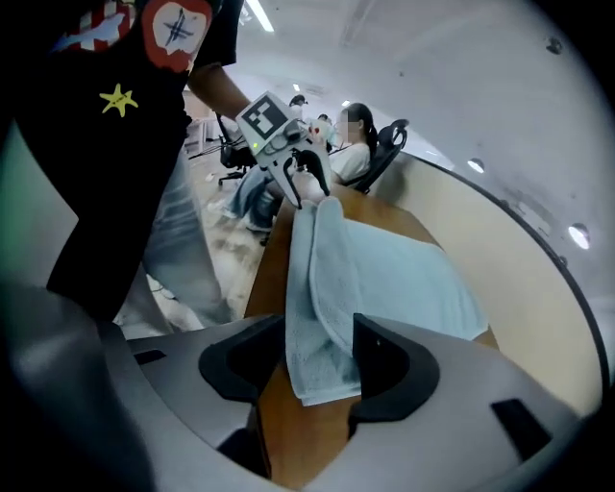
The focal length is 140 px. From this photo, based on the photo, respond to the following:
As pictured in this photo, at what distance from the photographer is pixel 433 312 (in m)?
0.20

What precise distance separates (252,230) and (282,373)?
1.18m

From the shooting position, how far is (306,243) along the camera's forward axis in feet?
0.71

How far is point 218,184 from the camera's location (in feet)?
5.33

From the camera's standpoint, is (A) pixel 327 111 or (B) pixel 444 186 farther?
(A) pixel 327 111

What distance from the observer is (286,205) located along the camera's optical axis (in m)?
0.31

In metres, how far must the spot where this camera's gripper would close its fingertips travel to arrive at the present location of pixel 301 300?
0.05

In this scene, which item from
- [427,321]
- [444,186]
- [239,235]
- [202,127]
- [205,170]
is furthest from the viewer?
[202,127]

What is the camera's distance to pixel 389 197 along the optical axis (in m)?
0.84

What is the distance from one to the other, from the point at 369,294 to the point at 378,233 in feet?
0.63

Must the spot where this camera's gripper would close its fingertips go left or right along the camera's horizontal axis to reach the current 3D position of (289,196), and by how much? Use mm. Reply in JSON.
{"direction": "left", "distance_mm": 37}

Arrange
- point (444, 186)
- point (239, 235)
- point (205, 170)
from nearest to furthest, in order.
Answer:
point (444, 186) < point (239, 235) < point (205, 170)

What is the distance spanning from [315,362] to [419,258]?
13.50 inches

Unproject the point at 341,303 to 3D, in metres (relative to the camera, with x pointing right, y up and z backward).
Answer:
(0.033, -0.069, -0.160)

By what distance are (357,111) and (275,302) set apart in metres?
0.99

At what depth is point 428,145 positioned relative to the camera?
10.358 feet

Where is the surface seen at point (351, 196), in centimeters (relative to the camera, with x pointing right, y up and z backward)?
(13.7, 17.3, -50.6)

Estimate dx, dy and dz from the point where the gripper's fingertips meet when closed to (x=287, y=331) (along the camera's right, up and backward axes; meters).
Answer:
(-0.018, -0.033, -0.023)

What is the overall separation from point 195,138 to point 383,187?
417.6 centimetres

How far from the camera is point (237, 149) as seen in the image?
4.611ft

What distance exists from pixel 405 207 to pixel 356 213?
0.49 meters

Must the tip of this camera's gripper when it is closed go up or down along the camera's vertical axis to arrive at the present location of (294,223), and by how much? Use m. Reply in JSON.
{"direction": "up", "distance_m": 0.088}

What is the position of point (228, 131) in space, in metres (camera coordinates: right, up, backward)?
(-0.891, 1.180, -1.161)

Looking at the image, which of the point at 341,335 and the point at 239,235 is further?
the point at 239,235

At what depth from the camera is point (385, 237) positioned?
0.34 metres

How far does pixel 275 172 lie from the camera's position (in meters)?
0.24

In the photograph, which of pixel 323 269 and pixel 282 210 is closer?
pixel 323 269
